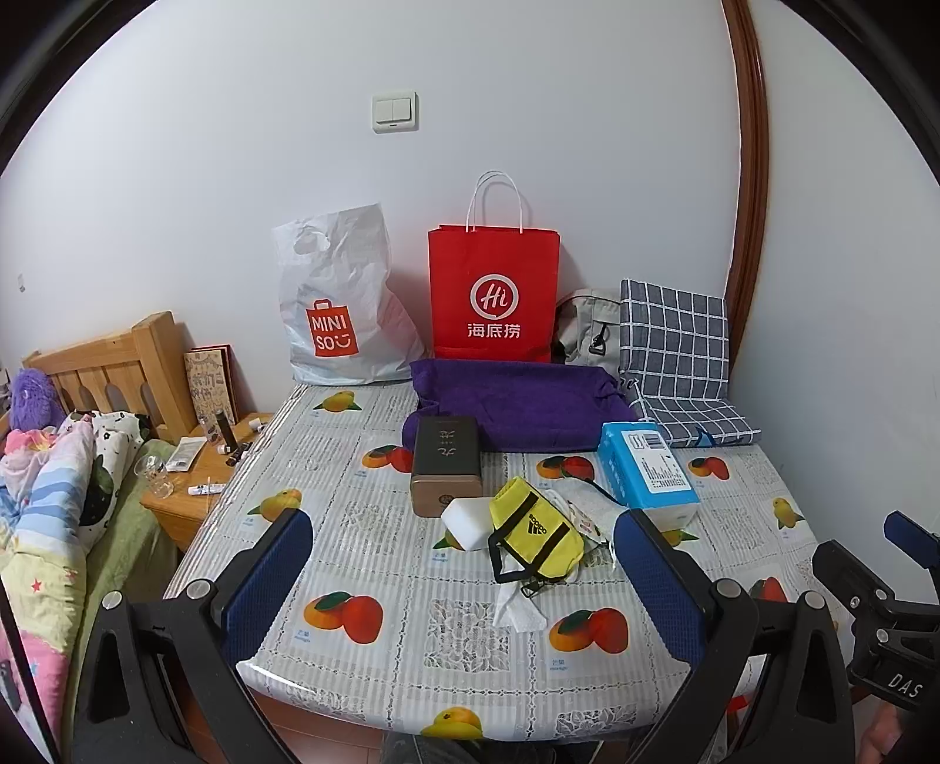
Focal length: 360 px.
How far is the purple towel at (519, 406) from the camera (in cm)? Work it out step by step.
Actual span ≈ 34.5 cm
Endpoints: (418, 403), (630, 410)
Span in pixels = √((630 - 418)² + (410 - 403)²) = 212 px
Depth = focal length · actual span / span in pixels = 360 · 34.5 / 212 = 58.6 cm
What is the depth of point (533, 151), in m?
0.567
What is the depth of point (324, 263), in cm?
50.1
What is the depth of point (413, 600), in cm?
32.5
